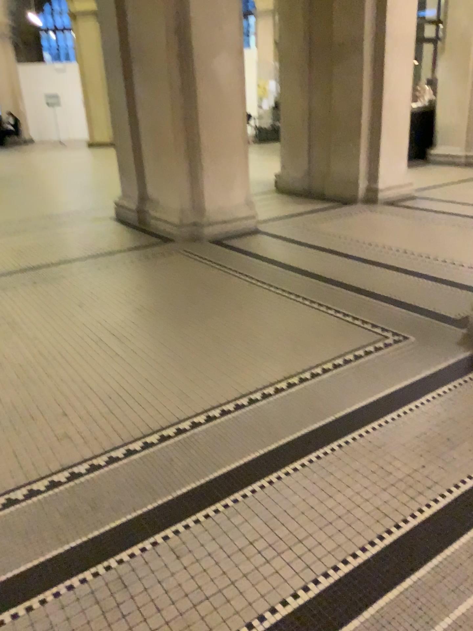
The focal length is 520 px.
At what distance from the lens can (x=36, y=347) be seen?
3174mm

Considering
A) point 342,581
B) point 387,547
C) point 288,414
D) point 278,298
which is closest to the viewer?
point 342,581

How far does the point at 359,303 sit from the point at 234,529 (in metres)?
2.17

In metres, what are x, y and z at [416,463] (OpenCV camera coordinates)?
(0.70, 0.60, 2.01)

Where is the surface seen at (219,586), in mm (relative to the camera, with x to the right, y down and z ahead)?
(-48, 822, 1541)

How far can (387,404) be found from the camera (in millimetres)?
2400

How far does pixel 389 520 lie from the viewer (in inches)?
69.1

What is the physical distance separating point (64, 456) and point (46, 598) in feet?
2.28

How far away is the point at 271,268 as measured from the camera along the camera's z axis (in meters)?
4.38

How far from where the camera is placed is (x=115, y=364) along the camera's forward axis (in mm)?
2906

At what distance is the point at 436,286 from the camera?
385cm

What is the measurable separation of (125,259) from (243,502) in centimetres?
334

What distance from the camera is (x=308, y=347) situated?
298cm

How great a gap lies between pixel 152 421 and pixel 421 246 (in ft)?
11.0

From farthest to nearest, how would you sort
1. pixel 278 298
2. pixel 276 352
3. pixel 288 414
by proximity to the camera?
pixel 278 298 → pixel 276 352 → pixel 288 414

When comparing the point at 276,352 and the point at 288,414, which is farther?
the point at 276,352

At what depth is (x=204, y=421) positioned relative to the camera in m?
2.36

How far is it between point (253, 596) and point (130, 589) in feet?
1.21

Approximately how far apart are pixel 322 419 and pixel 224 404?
1.55ft

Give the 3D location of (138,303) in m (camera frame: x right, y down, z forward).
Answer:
(-0.71, -0.04, 3.80)

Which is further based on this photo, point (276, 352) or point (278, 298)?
point (278, 298)

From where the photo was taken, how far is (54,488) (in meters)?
1.98

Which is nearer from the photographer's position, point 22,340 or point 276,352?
point 276,352
